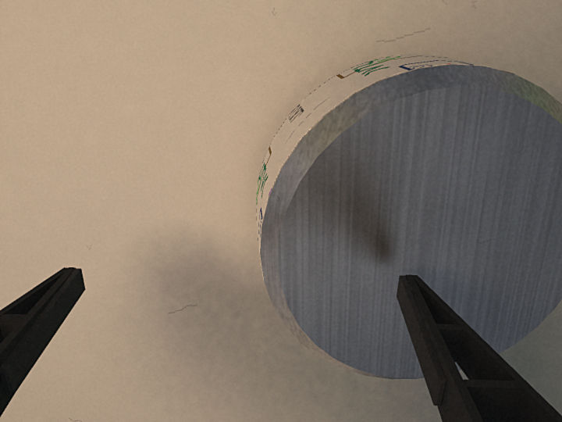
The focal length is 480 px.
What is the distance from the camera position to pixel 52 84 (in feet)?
0.407

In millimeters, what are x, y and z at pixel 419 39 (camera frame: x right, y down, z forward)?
(37, -46, 128)

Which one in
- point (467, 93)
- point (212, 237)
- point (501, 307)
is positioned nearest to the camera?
point (467, 93)

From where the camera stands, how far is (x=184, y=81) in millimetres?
127

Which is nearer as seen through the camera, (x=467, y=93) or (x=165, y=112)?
(x=467, y=93)

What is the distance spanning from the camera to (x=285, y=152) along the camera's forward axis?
0.110 meters

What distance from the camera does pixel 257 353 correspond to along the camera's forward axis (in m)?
0.164

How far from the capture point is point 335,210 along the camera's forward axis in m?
0.107

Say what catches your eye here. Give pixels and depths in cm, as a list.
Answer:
- can (412,205): 10.8 cm

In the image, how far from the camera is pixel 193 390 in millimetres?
167

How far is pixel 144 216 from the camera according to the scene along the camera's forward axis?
141 millimetres

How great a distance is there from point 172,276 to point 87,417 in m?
0.065

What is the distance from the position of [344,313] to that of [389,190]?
33mm

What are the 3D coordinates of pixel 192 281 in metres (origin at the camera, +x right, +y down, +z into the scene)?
(-0.028, 0.022, 0.151)

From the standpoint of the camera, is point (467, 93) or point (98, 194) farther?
point (98, 194)

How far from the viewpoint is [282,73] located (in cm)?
12.9

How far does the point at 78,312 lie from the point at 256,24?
0.339 ft
